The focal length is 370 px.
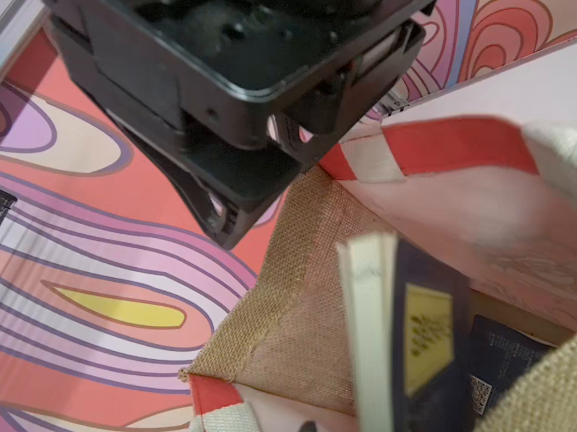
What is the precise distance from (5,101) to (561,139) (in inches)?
19.88

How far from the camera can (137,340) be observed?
1.583ft

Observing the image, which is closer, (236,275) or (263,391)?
(263,391)

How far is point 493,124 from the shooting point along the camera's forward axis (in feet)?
0.412

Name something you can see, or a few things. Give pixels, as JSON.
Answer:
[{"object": "label book", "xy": [422, 332]}]

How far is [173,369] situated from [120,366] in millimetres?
59

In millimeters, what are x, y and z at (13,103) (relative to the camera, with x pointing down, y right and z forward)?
(-106, -273, 447)

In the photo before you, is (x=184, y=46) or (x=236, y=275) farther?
(x=236, y=275)

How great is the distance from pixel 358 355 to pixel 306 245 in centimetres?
16.9

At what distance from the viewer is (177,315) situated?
505mm

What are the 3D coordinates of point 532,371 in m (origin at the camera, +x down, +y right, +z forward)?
(0.032, 0.054, 0.073)

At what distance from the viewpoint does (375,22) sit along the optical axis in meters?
0.098

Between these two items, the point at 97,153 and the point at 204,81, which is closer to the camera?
the point at 204,81

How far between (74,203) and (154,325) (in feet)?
0.518

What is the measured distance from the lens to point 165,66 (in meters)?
0.095

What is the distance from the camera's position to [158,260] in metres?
0.501

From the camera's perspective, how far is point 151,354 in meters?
0.488

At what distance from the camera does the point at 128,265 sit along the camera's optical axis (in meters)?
0.485
